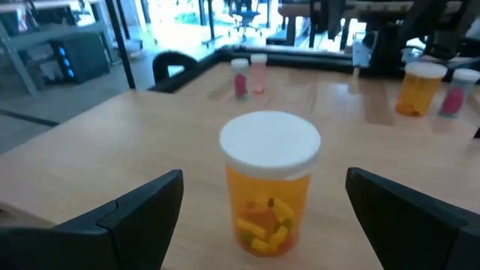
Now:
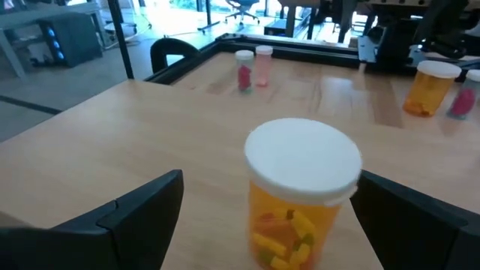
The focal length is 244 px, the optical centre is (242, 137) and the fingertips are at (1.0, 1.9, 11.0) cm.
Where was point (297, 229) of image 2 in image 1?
[277, 215]
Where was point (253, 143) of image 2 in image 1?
[229, 132]
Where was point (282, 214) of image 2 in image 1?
[264, 203]
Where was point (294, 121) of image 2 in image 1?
[268, 114]
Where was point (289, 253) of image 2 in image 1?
[269, 235]
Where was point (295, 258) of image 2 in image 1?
[274, 239]
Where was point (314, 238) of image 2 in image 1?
[292, 221]
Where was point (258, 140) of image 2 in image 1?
[233, 130]
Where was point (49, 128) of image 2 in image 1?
[55, 135]
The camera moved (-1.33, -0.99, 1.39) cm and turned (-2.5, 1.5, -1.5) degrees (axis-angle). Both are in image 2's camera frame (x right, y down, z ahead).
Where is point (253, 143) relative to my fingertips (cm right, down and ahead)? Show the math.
Match in image 1: (229, 132)
Lens distortion: small
Corrected for the turn = (229, 132) rotated by (2.5, -1.5, 1.5) degrees = (223, 121)
Disparity in x = 223 - 253 = -30 px
Pixels from centre = 223 - 242 = -19 px
Depth = (focal length * move right - pixels from centre * move ahead) / disparity = (244 * (-1.33) - (-19) * 1.39) / (-30) = (-324.52 - (-26.41)) / (-30) = -298.11 / (-30) = 9.9 cm
Right of the camera = (x - centre x) * depth / focal length = (253 - 242) * 9.9 / 244 = 0.4 cm
Down from the camera = (y - centre y) * depth / focal length = (143 - 137) * 9.9 / 244 = 0.2 cm
From the fingertips = (right, down, depth) - fingertips = (0.4, 0.2, 9.9) - (1.0, 1.9, 11.0) = (-0.6, -1.7, -1.1) cm
Between the fingers? no
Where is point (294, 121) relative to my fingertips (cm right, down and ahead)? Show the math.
Match in image 1: (268, 114)
Lens distortion: small
Corrected for the turn = (268, 114) rotated by (2.5, -1.5, 1.5) degrees = (262, 104)
Disparity in x = 262 - 294 = -32 px
Pixels from centre = 262 - 242 = 20 px
Depth = (focal length * move right - pixels from centre * move ahead) / disparity = (244 * (-1.33) - 20 * 1.39) / (-32) = (-324.52 - 27.8) / (-32) = -352.32 / (-32) = 11.0 cm
Right of the camera = (x - centre x) * depth / focal length = (294 - 242) * 11.0 / 244 = 2.3 cm
Down from the camera = (y - centre y) * depth / focal length = (121 - 137) * 11.0 / 244 = -0.7 cm
From the fingertips = (right, down, depth) - fingertips = (2.3, -0.7, 11.0) - (1.0, 1.9, 11.0) = (1.3, -2.6, 0.0) cm
Between the fingers? no
